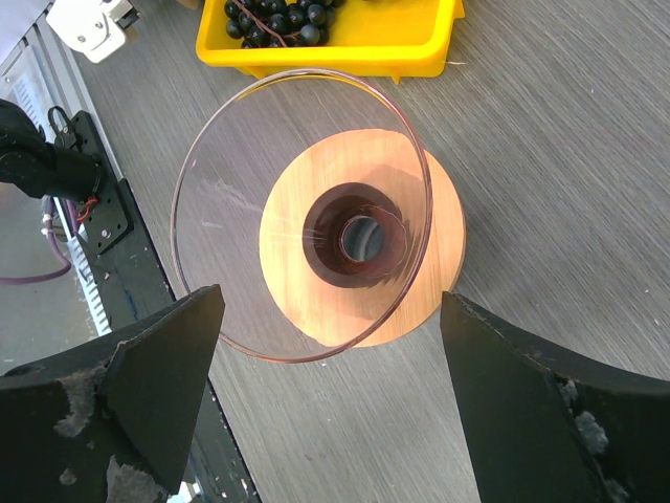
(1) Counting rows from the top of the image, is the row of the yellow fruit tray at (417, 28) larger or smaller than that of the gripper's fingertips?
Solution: smaller
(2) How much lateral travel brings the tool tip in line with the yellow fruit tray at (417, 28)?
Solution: right by 2.9 inches
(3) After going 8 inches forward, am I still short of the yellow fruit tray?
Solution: yes
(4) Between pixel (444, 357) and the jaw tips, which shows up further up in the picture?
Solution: the jaw tips
